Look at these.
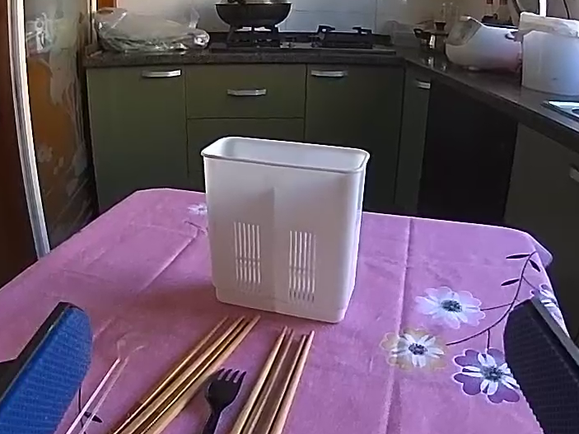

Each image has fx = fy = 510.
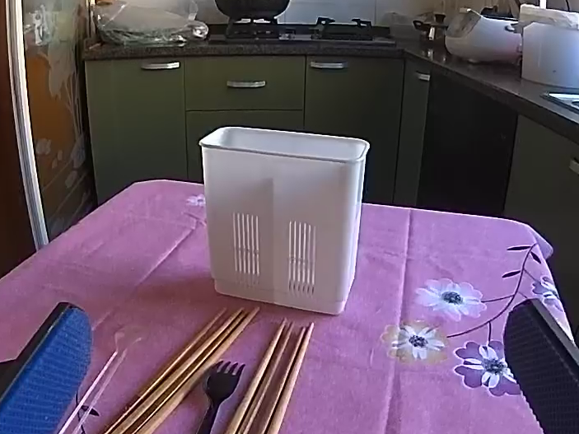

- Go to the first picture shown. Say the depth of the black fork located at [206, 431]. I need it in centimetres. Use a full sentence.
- The photo places the black fork located at [206, 431] at a depth of 33.5 cm.
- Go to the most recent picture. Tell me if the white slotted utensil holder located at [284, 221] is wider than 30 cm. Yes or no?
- no
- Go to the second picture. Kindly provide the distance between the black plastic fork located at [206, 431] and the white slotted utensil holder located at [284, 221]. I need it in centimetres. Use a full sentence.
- A string stretched from the black plastic fork located at [206, 431] to the white slotted utensil holder located at [284, 221] would measure 19.2 cm.
